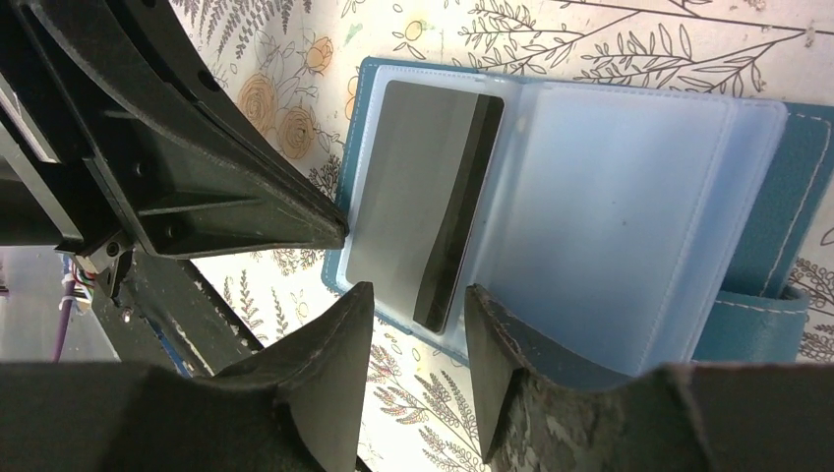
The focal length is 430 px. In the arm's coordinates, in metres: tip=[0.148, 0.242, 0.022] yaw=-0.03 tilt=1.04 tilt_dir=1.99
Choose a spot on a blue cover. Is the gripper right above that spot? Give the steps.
Blue cover: at (756, 319)
Going straight down, the gripper lands at: (432, 291)
Gap right in the picture ~ 0.094 m
Gap up in the picture ~ -0.001 m
Picture right, in the arm's axes = (cos(yaw), sin(yaw)) = (cos(-0.03), sin(-0.03)) = (1.000, -0.030)
Picture up, in the arm's axes = (-sin(yaw), cos(yaw)) = (0.030, 1.000)
Move = gap right * picture right + gap up * picture up = 0.094 * (1.000, -0.030) + (-0.001) * (0.030, 1.000) = (0.094, -0.004) m
Goal = tip + move = (0.148, 0.242) + (0.094, -0.004) = (0.242, 0.238) m
Distance to move = sqrt(0.094**2 + (-0.004)**2) = 0.094 m
Lined up (within 0.02 m)? 0.094 >= 0.02, so no
